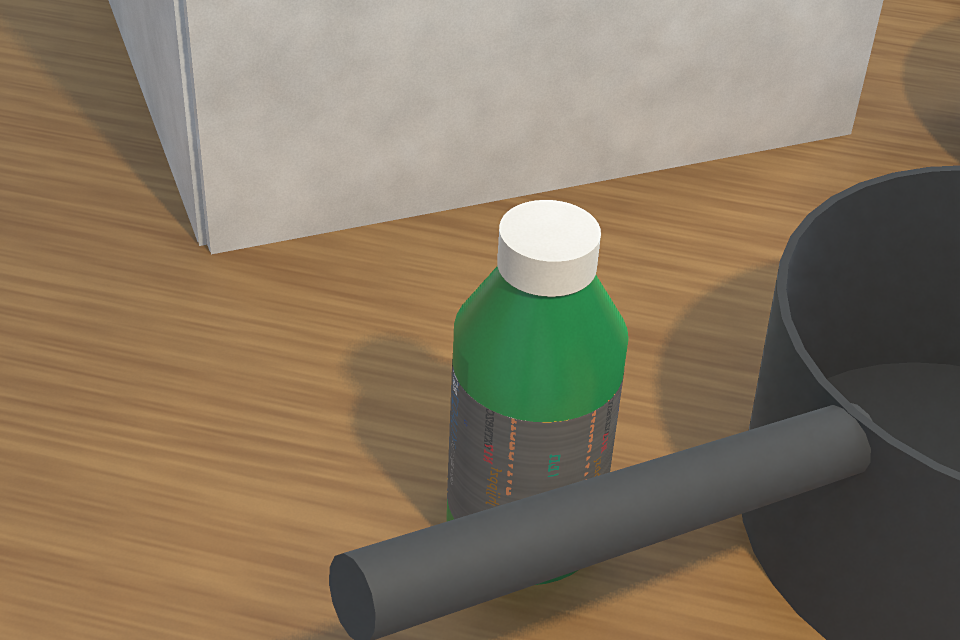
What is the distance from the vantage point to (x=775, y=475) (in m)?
0.412

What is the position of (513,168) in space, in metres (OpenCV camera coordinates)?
(0.015, -0.067, 0.660)

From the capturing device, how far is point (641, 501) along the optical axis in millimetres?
386

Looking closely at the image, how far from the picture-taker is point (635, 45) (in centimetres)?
64.1

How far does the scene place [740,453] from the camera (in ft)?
1.341

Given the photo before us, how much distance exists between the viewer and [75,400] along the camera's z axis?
56.0 cm

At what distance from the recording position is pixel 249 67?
1.903 feet

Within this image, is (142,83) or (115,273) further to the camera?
(142,83)

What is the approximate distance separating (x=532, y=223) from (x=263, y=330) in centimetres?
18.8

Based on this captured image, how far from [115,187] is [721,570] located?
32.4cm

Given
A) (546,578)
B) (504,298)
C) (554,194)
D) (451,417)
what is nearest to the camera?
(546,578)

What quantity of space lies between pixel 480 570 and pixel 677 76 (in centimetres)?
35.7

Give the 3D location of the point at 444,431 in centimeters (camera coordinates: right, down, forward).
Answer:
(-1.3, 4.2, 55.6)

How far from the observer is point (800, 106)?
2.290 ft

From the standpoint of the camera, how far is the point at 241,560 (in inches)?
19.89

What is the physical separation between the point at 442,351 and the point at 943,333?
0.644 feet

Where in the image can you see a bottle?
(535, 365)

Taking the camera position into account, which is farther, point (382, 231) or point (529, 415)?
point (382, 231)
